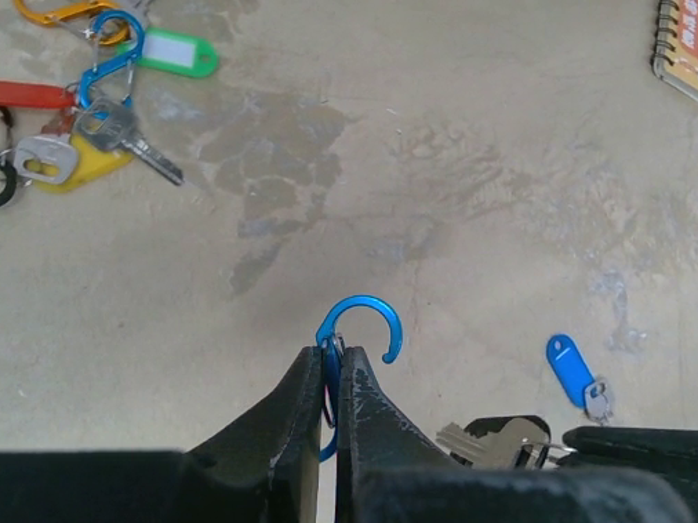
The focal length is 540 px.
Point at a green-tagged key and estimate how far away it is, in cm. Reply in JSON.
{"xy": [171, 51], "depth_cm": 26.6}
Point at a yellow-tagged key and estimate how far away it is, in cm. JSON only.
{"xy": [95, 162], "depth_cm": 24.6}
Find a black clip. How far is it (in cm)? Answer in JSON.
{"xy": [3, 167], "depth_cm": 22.6}
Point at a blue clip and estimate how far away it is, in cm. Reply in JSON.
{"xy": [126, 58], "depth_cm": 25.2}
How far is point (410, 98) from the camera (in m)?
0.32
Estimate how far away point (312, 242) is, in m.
0.28
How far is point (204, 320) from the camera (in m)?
0.26
